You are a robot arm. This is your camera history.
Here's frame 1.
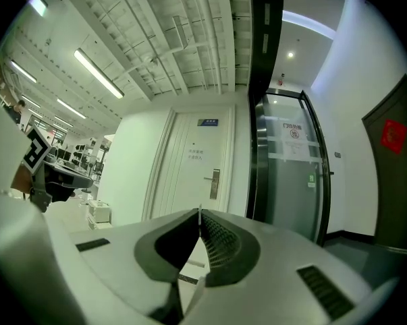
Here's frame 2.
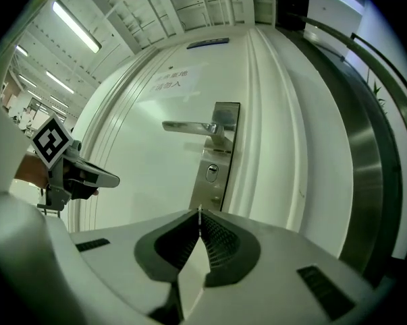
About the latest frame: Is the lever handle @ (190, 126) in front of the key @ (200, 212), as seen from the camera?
no
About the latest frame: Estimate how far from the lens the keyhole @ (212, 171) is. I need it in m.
The z-distance from the camera to the keyhole @ (212, 171) is 0.22 meters.
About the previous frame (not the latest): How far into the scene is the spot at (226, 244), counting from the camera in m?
By my estimate, the spot at (226, 244) is 0.07 meters from the camera.
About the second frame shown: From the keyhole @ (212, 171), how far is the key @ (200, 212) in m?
Measured point to point, the keyhole @ (212, 171) and the key @ (200, 212) are 0.13 meters apart.
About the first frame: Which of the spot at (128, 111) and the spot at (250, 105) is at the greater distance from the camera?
Between the spot at (128, 111) and the spot at (250, 105), the greater distance from the camera belongs to the spot at (128, 111).
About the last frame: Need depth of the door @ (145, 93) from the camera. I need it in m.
In camera coordinates, the door @ (145, 93) has a depth of 0.41 meters.
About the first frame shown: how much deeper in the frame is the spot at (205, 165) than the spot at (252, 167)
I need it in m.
Along the optical axis, the spot at (205, 165) is offset behind the spot at (252, 167) by 0.20 meters.
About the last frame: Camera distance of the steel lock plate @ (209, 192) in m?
In camera coordinates, the steel lock plate @ (209, 192) has a depth of 0.21 meters.
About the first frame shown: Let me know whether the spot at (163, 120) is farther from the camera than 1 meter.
yes
